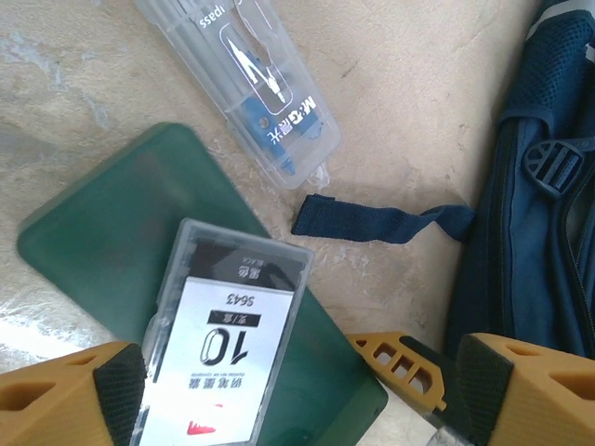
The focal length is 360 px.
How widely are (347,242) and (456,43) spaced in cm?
14.7

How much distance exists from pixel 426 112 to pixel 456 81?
0.116ft

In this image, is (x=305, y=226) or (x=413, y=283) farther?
(x=413, y=283)

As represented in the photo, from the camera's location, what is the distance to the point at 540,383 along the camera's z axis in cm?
6.5

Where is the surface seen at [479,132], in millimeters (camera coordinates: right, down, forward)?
(133, -63, 258)

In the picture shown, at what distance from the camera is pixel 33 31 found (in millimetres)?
119

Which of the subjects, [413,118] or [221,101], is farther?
[413,118]

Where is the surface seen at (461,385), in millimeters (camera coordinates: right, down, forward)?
(44, 43, 93)

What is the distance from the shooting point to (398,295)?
0.243m

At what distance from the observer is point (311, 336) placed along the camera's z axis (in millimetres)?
179

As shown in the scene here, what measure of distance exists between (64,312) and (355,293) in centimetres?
15.1

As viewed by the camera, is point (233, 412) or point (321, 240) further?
point (321, 240)

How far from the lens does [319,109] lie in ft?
0.601

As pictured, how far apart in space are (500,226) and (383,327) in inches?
3.99

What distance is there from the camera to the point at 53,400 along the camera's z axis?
0.211ft

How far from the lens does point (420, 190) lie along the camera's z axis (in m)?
0.236

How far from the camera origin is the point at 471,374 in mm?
87

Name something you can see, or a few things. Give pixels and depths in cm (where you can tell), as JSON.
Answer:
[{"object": "green case", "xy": [121, 242], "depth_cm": 12.6}, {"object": "clear compass case", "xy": [243, 80]}, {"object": "clear labelled box", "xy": [227, 338]}]
